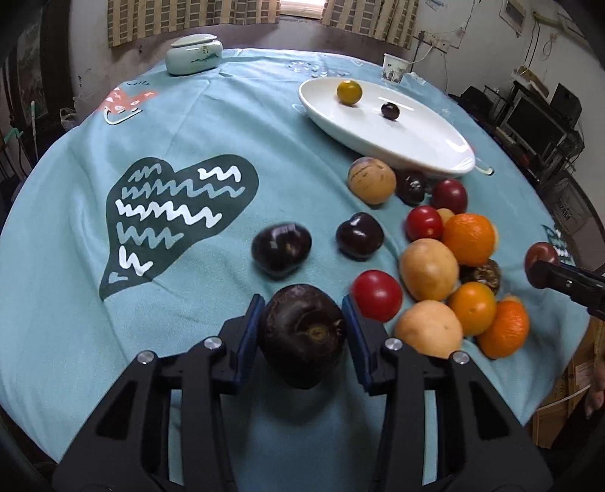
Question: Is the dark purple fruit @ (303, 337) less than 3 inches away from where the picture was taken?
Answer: no

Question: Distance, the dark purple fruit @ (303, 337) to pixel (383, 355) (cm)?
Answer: 3.6 centimetres

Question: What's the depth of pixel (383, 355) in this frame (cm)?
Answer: 7.4 centimetres

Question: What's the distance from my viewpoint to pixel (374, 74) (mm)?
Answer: 507 millimetres

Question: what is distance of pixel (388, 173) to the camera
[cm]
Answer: 17.5 centimetres

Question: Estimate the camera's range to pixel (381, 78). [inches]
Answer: 19.6 inches

